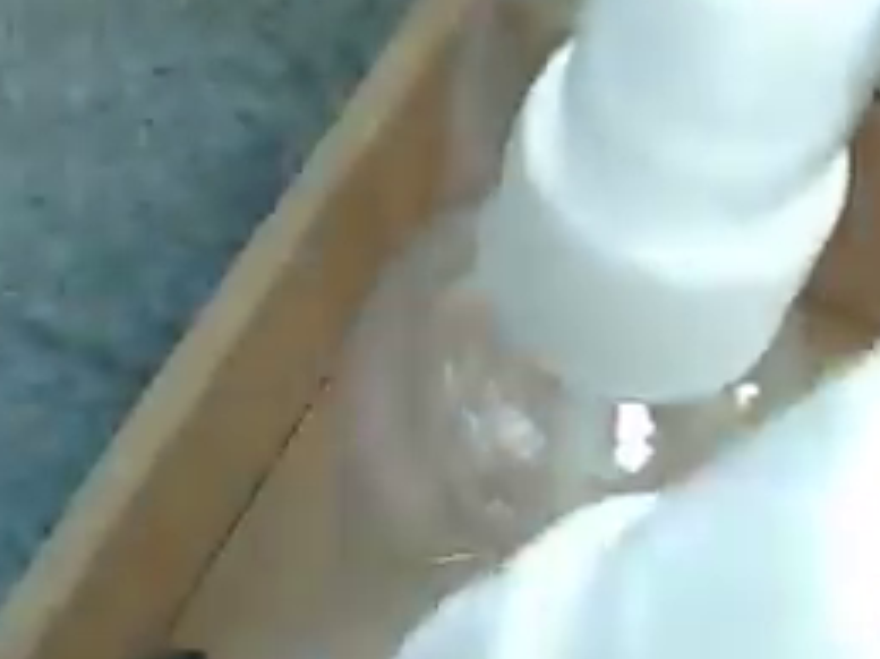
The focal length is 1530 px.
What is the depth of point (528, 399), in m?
0.119
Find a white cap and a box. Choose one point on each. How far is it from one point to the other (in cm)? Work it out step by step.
White cap: at (657, 219), depth ≈ 10.0 cm
Box: at (198, 538), depth ≈ 20.2 cm
Difference across the image ≈ 5.1 cm
Depth difference = 20.2 - 10.0 = 10.2 cm
Total distance = √(difference across the image² + depth difference²) = √(5.1² + 10.2²) = 11.4 cm
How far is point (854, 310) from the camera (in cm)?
23.7
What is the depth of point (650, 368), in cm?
11.1
